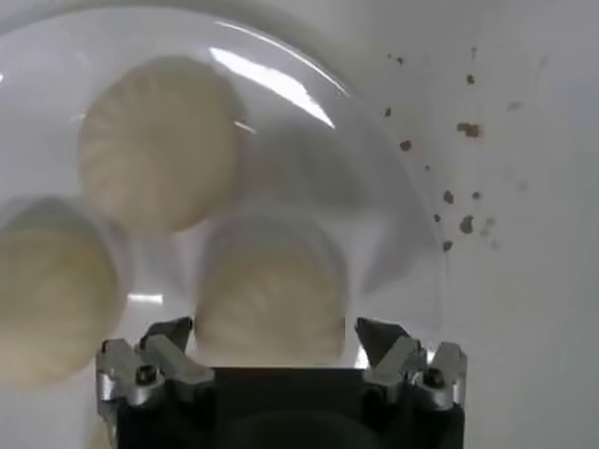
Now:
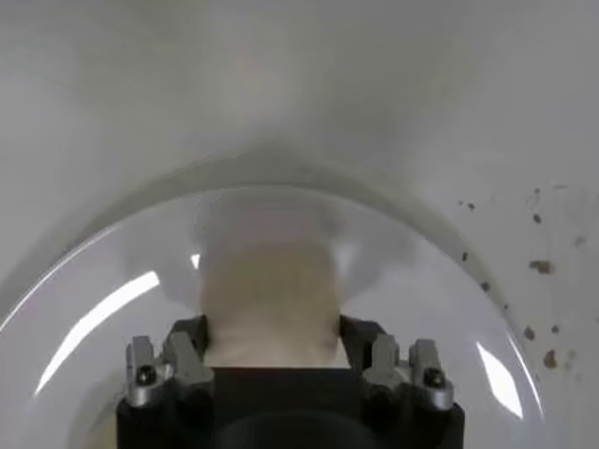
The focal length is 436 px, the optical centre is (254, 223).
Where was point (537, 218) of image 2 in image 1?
[470, 78]
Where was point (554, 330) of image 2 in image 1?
[475, 196]
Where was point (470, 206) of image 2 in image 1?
[399, 60]
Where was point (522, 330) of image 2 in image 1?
[441, 193]
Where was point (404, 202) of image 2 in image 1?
[328, 50]
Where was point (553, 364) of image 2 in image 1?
[469, 230]
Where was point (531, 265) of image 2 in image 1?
[459, 127]
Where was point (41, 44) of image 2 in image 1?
out of view
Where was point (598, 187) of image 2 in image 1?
[540, 51]
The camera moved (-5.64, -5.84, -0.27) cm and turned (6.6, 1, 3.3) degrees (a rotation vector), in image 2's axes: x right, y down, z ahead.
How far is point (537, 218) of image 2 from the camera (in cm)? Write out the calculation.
Same point in image 1: (470, 78)
Lens distortion: small
Corrected for the turn = (470, 78) rotated by (-6.6, -1, -3.3) degrees = (447, 122)
Disparity in y = 122 - 218 = -96 px
Pixels from centre = 122 - 223 = -101 px
Depth = (focal length * move down - pixels from centre * move ahead) / disparity = (436 * (-5.84) - (-101) * (-0.27)) / (-96) = (-2546.24 - 27.27) / (-96) = -2573.51 / (-96) = 26.8 cm
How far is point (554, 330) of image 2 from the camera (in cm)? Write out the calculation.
Same point in image 1: (475, 196)
Lens distortion: small
Corrected for the turn = (475, 196) rotated by (-6.6, -1, -3.3) degrees = (465, 234)
Disparity in y = 234 - 330 = -96 px
Pixels from centre = 234 - 223 = 11 px
Depth = (focal length * move down - pixels from centre * move ahead) / disparity = (436 * (-5.84) - 11 * (-0.27)) / (-96) = (-2546.24 - (-2.97)) / (-96) = -2543.27 / (-96) = 26.5 cm
